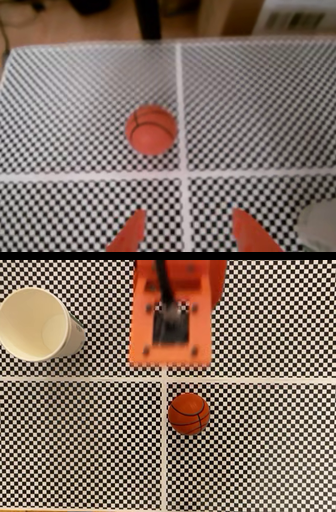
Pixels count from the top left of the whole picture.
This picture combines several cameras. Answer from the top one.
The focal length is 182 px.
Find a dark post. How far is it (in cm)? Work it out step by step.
Position in the image: (148, 18)
Edge pixels: (138, 21), (159, 18)
Apparent size = √((159 - 138)² + (21 - 18)²) = 21 px
Actual size ≈ 3.2 cm
Distance from the camera = focal length × actual size / apparent size = 182 × 3.2 / 21 = 27.7 cm
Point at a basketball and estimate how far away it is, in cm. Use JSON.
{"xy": [152, 128], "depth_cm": 18.6}
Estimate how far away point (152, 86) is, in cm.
26.6
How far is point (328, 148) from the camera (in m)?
0.23
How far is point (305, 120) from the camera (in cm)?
24.7
